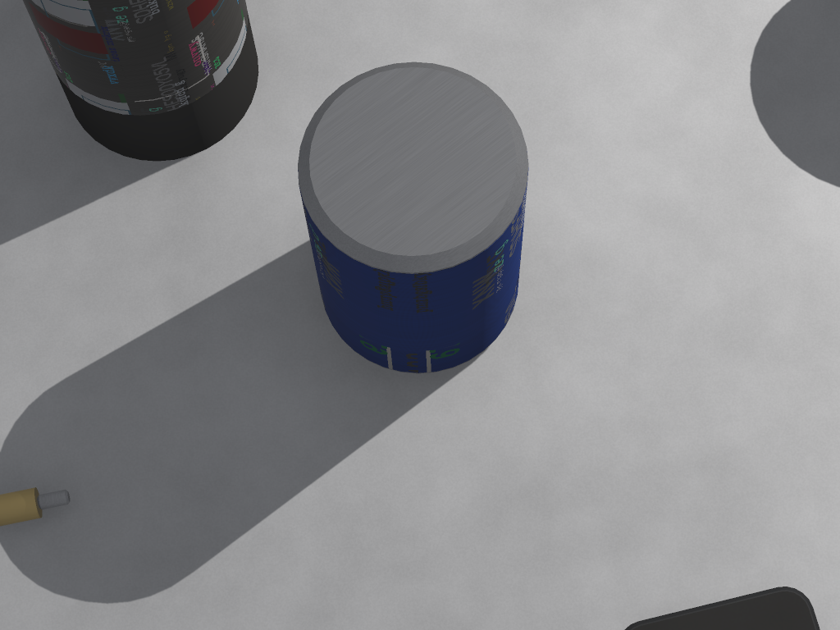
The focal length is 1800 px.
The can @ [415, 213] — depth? Around 56.7 centimetres.
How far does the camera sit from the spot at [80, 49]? Approximately 61.6 centimetres.
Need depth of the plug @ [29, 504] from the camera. It's roughly 63.9 centimetres from the lens.
